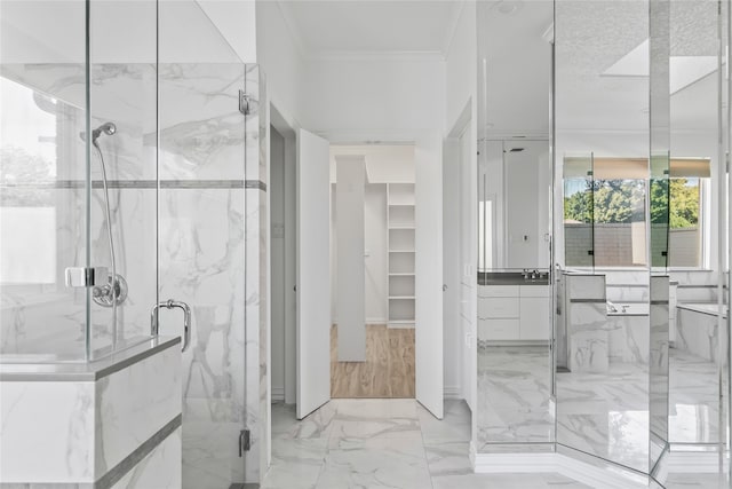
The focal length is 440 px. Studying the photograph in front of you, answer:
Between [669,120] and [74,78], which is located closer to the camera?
[74,78]

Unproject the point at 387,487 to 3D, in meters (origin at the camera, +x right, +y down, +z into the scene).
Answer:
(0.11, 1.29, 2.32)

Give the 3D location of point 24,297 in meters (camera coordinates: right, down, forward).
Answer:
(-0.85, 0.13, 1.09)

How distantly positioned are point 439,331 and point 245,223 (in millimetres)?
1749

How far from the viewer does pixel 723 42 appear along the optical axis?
141 cm

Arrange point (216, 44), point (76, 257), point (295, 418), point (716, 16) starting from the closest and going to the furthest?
point (76, 257) < point (716, 16) < point (216, 44) < point (295, 418)

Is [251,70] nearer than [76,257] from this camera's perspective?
No

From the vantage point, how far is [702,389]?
151 centimetres

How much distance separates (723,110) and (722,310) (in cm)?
66

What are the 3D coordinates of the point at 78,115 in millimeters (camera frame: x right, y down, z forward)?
(-744, -334, 1130)

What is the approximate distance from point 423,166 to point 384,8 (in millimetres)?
1169

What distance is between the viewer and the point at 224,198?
2.25 meters

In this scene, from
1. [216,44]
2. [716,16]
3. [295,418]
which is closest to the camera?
[716,16]

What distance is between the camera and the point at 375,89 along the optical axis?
367 cm

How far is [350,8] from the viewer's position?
118 inches

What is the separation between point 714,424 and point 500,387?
1165mm

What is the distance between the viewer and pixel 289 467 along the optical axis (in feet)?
8.34

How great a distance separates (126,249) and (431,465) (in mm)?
2078

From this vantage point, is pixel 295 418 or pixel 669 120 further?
pixel 295 418

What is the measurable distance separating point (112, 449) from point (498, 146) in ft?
7.60

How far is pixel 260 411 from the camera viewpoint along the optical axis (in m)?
2.37

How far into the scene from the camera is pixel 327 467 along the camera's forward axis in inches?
99.9

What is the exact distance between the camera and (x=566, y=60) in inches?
95.0
